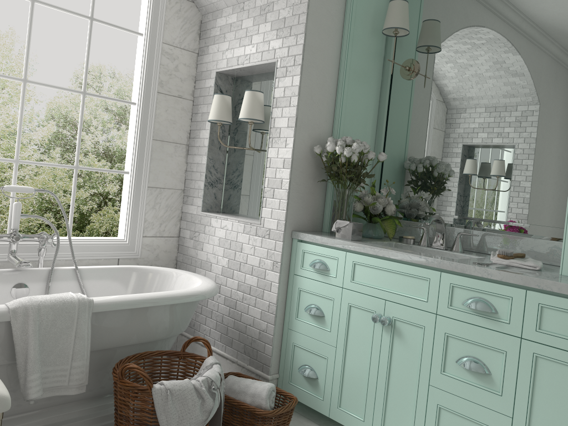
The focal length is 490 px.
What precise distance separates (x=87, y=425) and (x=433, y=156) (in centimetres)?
261

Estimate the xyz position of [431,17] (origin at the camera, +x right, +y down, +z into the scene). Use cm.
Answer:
(101, -120, 338)

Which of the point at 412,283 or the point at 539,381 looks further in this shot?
the point at 412,283

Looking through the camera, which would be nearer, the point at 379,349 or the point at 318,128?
the point at 379,349

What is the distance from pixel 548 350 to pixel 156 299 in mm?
1897

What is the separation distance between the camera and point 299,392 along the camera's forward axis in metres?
3.05

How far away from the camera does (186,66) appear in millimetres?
3932

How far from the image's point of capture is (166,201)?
153 inches

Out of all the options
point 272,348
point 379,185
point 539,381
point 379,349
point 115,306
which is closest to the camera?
point 539,381

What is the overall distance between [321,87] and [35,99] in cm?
632

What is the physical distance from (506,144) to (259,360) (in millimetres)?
2058

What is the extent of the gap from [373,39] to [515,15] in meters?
0.94

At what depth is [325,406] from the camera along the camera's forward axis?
289cm

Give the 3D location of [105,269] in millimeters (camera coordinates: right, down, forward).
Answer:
(-1197, 517, 3299)

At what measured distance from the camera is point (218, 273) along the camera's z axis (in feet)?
11.8

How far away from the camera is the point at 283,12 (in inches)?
129

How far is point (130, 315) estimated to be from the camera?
8.59ft

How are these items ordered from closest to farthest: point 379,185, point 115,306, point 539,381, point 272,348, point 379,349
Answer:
point 539,381, point 115,306, point 379,349, point 272,348, point 379,185

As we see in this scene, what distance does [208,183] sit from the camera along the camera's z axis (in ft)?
12.5

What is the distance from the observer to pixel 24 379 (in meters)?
2.15

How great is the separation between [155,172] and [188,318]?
1.31 metres

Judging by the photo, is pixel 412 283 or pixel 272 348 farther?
pixel 272 348

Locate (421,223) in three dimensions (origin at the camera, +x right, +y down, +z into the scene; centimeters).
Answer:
(92, 21, 331)
